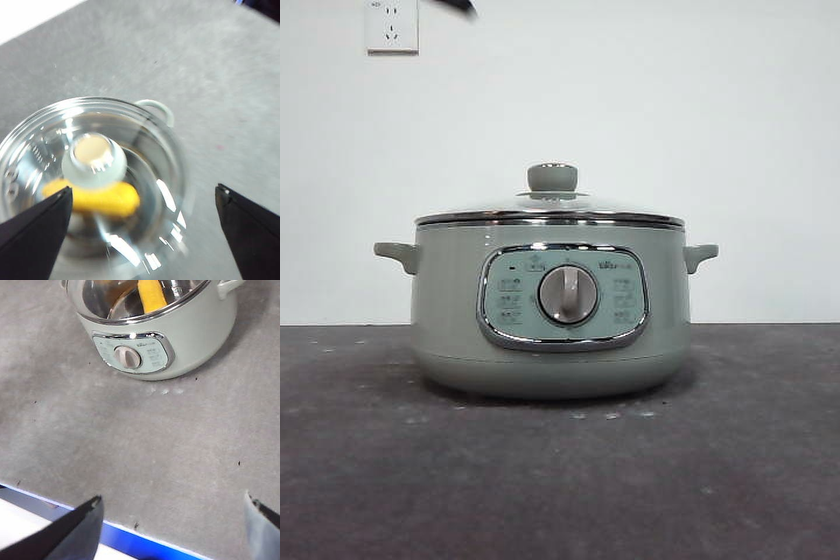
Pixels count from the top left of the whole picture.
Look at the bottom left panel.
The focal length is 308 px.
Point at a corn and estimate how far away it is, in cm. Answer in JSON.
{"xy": [150, 295], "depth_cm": 48.8}
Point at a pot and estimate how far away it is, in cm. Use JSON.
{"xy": [180, 327], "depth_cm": 40.9}
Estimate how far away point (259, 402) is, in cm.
44.9
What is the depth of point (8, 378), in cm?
61.3
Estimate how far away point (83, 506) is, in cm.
11.4
